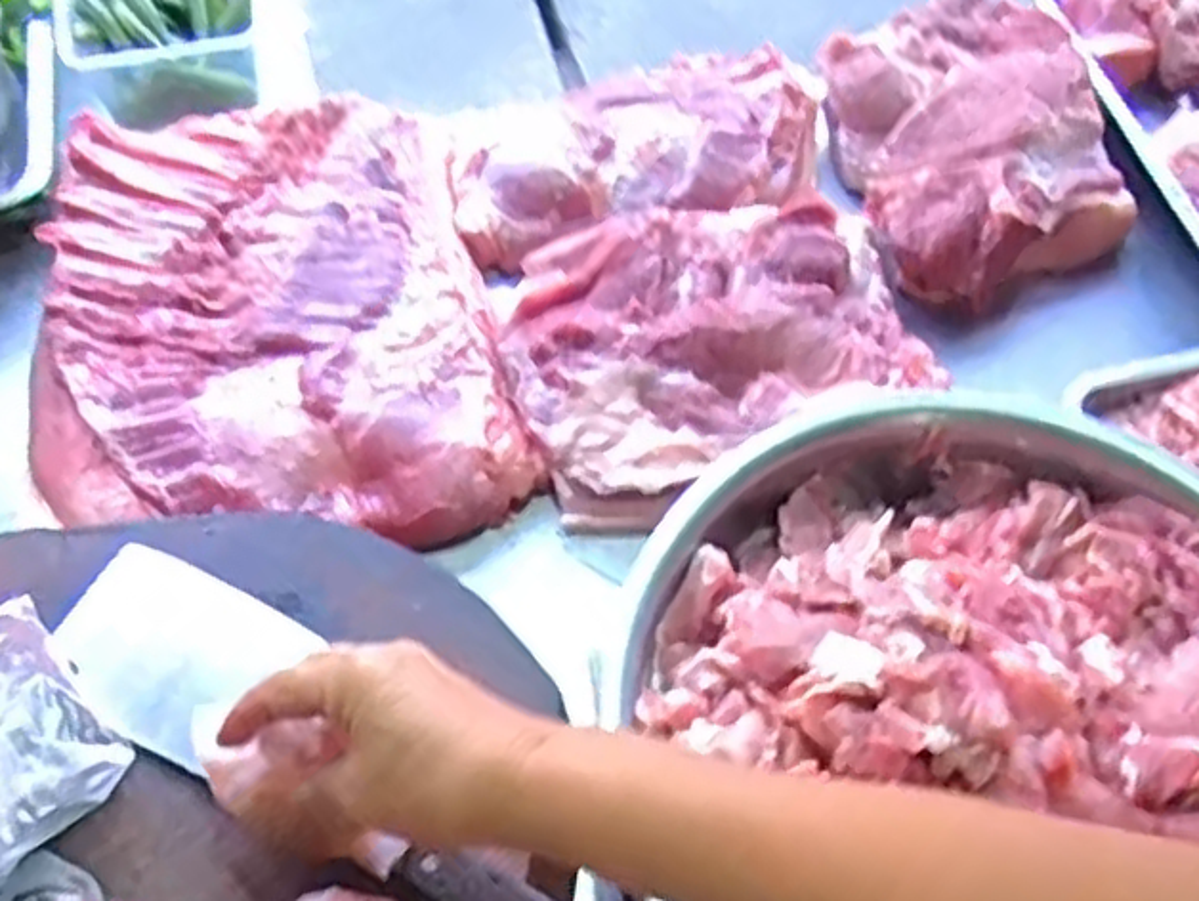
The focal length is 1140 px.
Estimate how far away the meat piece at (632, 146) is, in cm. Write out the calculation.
Edge pixels: (452, 202), (817, 106)
Actual size ≈ 29.4 cm
Apparent size = √((817 - 452)² + (202 - 106)²) = 377 px
Distance = focal length · actual size / apparent size = 1140 · 29.4 / 377 = 88.9 cm
